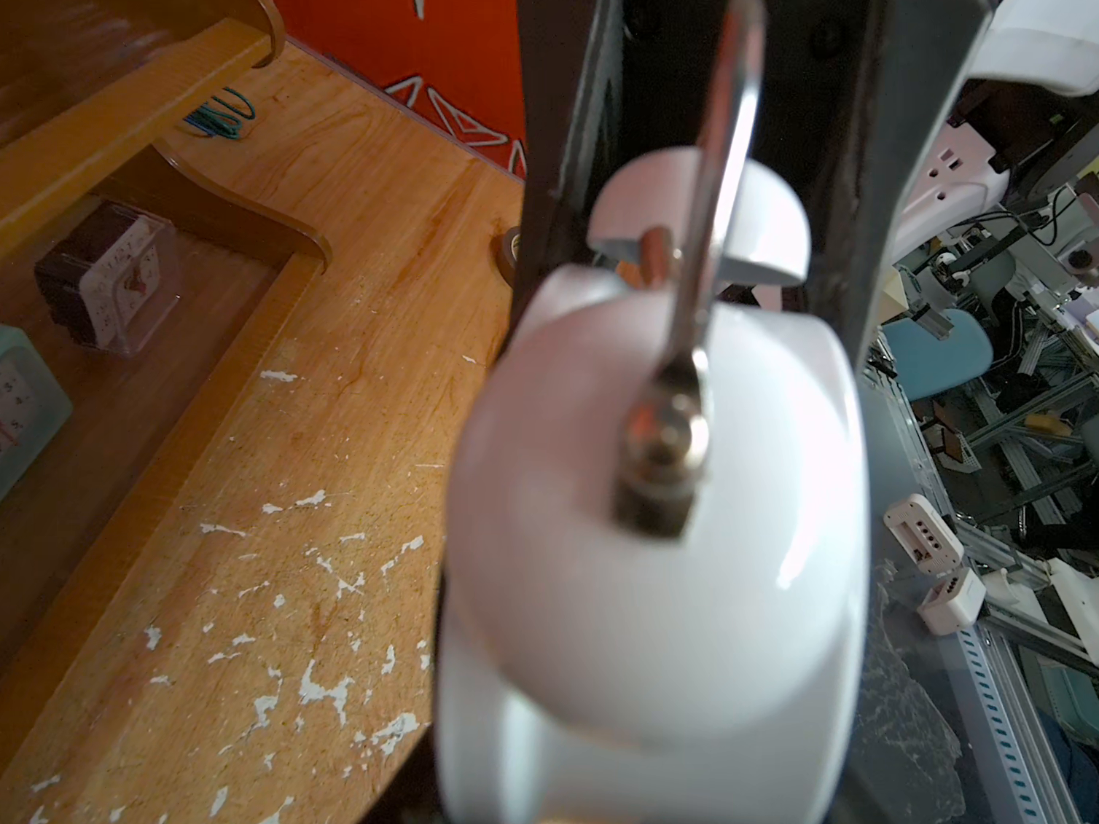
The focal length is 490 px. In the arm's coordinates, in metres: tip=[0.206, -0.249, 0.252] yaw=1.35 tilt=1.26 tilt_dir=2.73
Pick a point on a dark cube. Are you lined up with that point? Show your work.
Dark cube: at (111, 283)
Going straight down, the gripper lands at: (624, 676)
Offset right in the image ~ -0.204 m
Offset up in the image ~ 0.181 m
Image right, in the arm's axes = (cos(yaw), sin(yaw)) = (cos(1.35), sin(1.35)) = (0.219, 0.976)
Image up, in the arm's axes = (-sin(yaw), cos(yaw)) = (-0.976, 0.219)
Move = offset right * image right + offset up * image up = -0.204 * (0.219, 0.976) + 0.181 * (-0.976, 0.219) = (-0.221, -0.159) m
Target = tip + move = (0.206, -0.249) + (-0.221, -0.159) = (-0.015, -0.408) m
Distance to move = sqrt((-0.221)**2 + (-0.159)**2) = 0.272 m
Lined up (within 0.02 m)? 0.272 >= 0.02, so no
